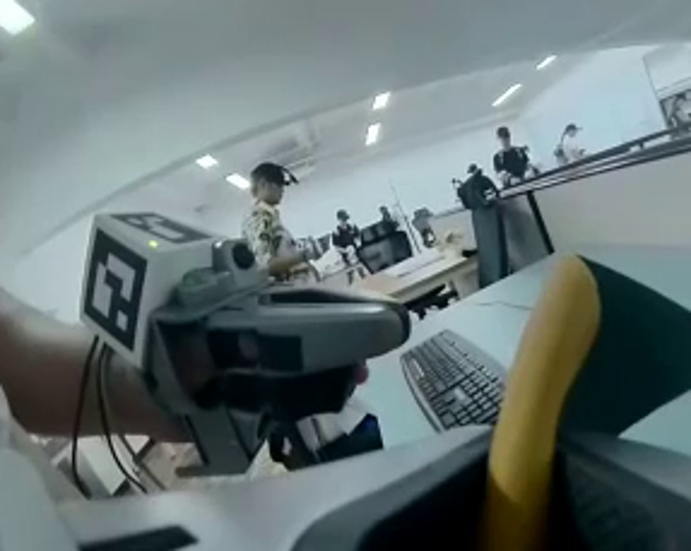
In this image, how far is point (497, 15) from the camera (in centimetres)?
265.9

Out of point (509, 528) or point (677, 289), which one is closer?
point (509, 528)

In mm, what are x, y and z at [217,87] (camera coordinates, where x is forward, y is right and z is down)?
(2858, -1094, -1406)

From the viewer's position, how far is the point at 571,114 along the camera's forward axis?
14.804 feet

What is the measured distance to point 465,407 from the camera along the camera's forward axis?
52.2 cm

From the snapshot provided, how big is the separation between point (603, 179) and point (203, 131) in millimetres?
2897

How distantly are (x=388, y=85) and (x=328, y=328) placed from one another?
309.6 centimetres

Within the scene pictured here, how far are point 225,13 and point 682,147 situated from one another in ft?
11.095

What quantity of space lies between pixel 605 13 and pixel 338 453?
4490mm

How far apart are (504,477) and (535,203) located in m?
1.405

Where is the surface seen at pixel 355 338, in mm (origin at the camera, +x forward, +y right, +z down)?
(201, 4, 33)

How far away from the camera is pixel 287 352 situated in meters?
0.205

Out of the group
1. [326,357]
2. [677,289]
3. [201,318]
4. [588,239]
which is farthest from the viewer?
[588,239]

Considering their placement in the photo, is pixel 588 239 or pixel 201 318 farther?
pixel 588 239

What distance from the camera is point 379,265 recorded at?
3.329 metres

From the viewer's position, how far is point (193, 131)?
2894 millimetres

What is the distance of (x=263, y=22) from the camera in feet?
9.066

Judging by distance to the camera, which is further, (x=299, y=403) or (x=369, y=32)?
(x=369, y=32)

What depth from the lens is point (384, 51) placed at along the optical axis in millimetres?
2787

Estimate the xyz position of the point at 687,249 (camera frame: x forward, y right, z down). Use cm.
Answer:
(57.5, 77.0, -5.0)

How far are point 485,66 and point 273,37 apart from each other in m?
1.836

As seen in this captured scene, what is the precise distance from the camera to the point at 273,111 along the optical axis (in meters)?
2.875

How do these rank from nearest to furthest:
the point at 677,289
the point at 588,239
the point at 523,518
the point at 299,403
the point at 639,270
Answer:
the point at 523,518 → the point at 299,403 → the point at 677,289 → the point at 639,270 → the point at 588,239
